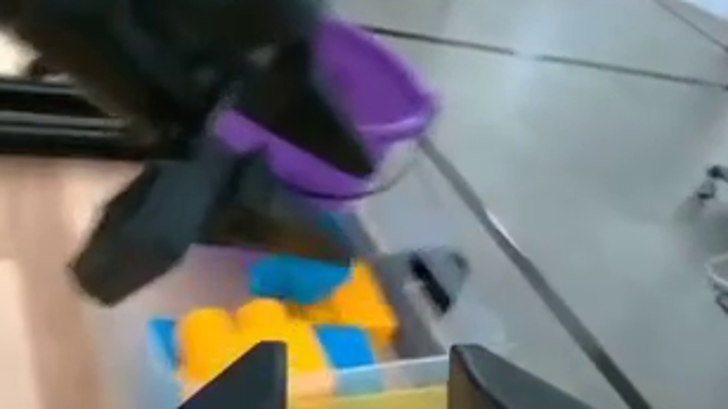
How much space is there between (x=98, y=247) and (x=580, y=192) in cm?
285.2

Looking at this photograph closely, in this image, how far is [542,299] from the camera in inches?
90.19

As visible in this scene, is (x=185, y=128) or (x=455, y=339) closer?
(x=185, y=128)

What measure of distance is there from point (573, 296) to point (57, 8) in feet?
7.418

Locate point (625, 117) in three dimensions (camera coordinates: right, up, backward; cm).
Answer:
(121.5, 40.6, -375.6)

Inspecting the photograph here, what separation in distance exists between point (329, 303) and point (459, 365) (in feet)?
1.153

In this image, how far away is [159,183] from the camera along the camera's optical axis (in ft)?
0.783

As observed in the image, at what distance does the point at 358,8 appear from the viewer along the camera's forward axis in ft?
11.793

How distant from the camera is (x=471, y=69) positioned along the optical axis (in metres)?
3.561

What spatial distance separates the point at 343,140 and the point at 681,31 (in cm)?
541.5

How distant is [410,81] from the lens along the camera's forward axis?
51.0cm

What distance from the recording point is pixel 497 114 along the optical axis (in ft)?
10.663

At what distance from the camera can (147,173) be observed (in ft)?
0.814

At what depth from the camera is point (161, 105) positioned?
0.267 meters

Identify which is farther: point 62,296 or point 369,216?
point 369,216

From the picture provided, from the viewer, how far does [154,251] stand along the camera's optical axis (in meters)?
0.228

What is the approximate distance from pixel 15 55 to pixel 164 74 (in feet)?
1.279

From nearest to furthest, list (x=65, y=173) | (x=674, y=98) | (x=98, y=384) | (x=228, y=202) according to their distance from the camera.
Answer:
(x=228, y=202)
(x=98, y=384)
(x=65, y=173)
(x=674, y=98)

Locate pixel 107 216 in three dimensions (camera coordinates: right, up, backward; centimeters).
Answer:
(-8.5, -0.4, -24.8)

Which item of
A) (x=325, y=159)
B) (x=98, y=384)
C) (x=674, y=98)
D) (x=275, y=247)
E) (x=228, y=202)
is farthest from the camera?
(x=674, y=98)

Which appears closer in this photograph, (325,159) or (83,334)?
(325,159)

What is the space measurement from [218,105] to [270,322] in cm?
14.0

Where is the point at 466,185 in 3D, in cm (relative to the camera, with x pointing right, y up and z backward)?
(34.1, 6.1, -266.9)
